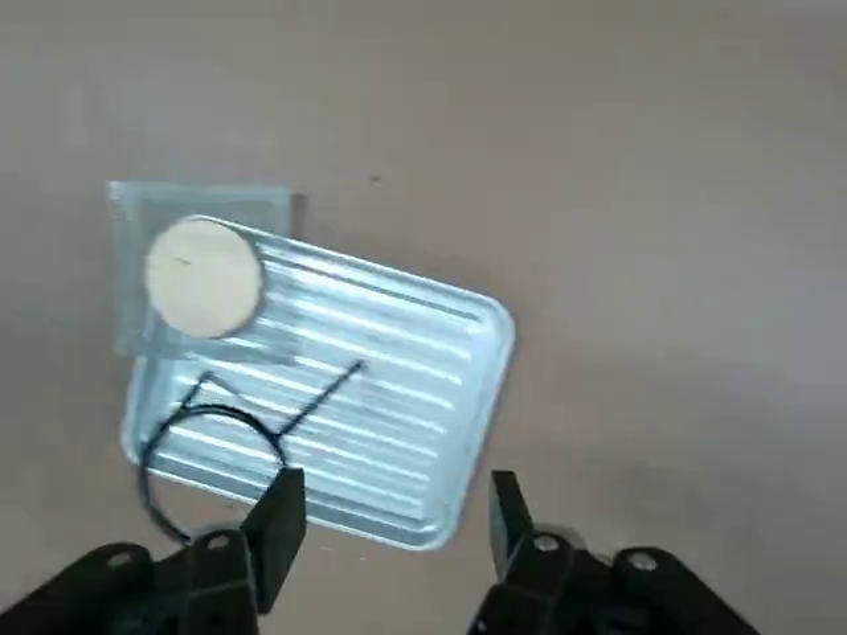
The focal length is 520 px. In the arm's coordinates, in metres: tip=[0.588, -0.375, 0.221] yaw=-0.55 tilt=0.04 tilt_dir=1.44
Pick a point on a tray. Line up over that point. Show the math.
Tray: pixel (412, 398)
Where the gripper would land: (424, 366)
Error right in the picture ≈ -0.009 m
Error up in the picture ≈ -0.024 m
Picture right, in the arm's axes = (cos(yaw), sin(yaw)) = (cos(-0.55), sin(-0.55)) = (0.853, -0.523)
Picture up, in the arm's axes = (-sin(yaw), cos(yaw)) = (0.523, 0.853)
Move = error right × picture right + error up × picture up = -0.009 × (0.853, -0.523) + (-0.024) × (0.523, 0.853) = (-0.020, -0.016) m
Target = tip + move = (0.588, -0.375) + (-0.020, -0.016) = (0.568, -0.391) m
Distance to move = √((-0.020)² + (-0.016)²) = 0.026 m
Lined up already (within 0.02 m)? 0.026 ≥ 0.02, so no
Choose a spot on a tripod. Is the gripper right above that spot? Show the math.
Tripod: pixel (213, 409)
Where the gripper would land: (424, 366)
Error right in the picture ≈ -0.158 m
Error up in the picture ≈ -0.033 m
Picture right, in the arm's axes = (cos(yaw), sin(yaw)) = (cos(-0.55), sin(-0.55)) = (0.853, -0.523)
Picture up, in the arm's axes = (-sin(yaw), cos(yaw)) = (0.523, 0.853)
Move = error right × picture right + error up × picture up = -0.158 × (0.853, -0.523) + (-0.033) × (0.523, 0.853) = (-0.152, 0.054) m
Target = tip + move = (0.588, -0.375) + (-0.152, 0.054) = (0.436, -0.321) m
Distance to move = √((-0.152)² + 0.054²) = 0.161 m
Lined up (within 0.02 m)? 0.161 ≥ 0.02, so no
